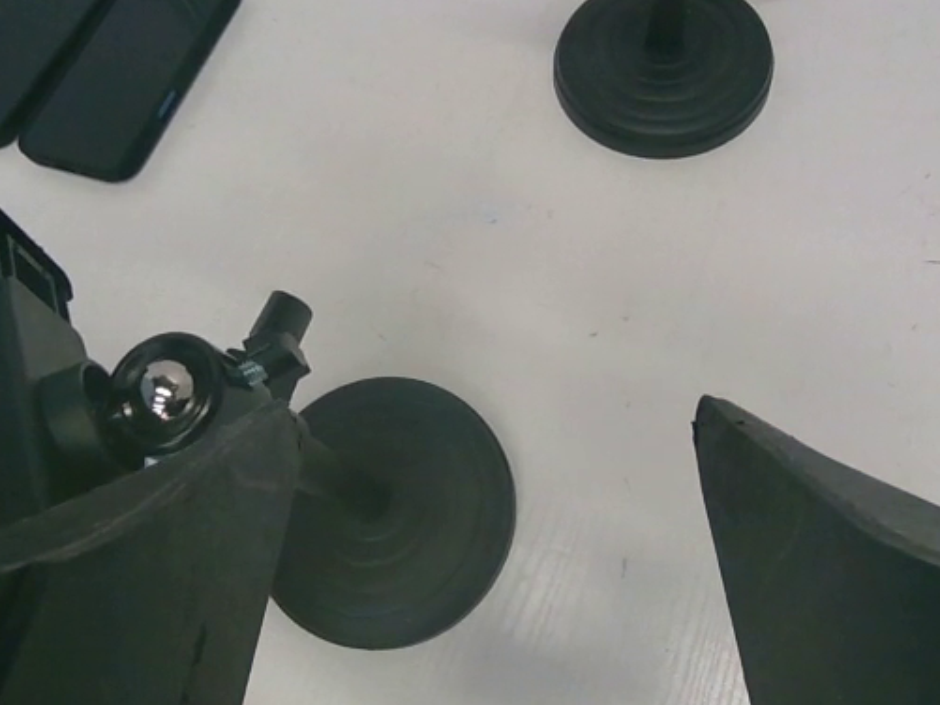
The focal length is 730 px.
If you had to point to where the phone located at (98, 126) isn't, would you point left or right of centre? Answer: right
Starting from the middle of the photo, should the arm slide left or right to avoid the phone? Answer: right
